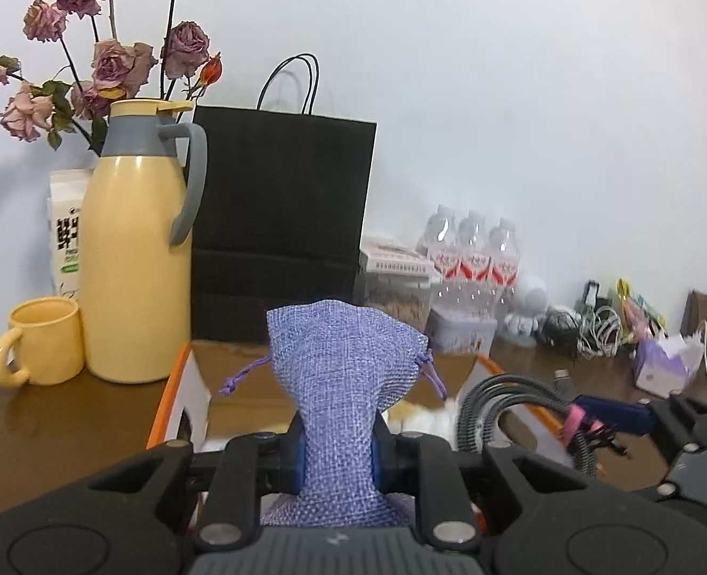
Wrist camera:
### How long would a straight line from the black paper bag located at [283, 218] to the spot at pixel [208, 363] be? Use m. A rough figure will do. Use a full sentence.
Taking depth into account, the black paper bag located at [283, 218] and the spot at pixel [208, 363] are 0.24 m apart.

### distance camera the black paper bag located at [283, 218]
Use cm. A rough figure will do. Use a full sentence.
The distance from the camera to the black paper bag located at [283, 218] is 54 cm.

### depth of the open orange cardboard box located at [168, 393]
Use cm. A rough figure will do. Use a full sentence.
Relative to the camera, the open orange cardboard box located at [168, 393] sits at a depth of 28 cm.

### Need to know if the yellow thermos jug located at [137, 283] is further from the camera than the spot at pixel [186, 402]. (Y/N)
Y

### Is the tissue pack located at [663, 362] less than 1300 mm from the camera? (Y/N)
Y

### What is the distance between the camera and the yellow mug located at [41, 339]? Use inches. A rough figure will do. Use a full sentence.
The yellow mug located at [41, 339] has a depth from the camera of 13 in.

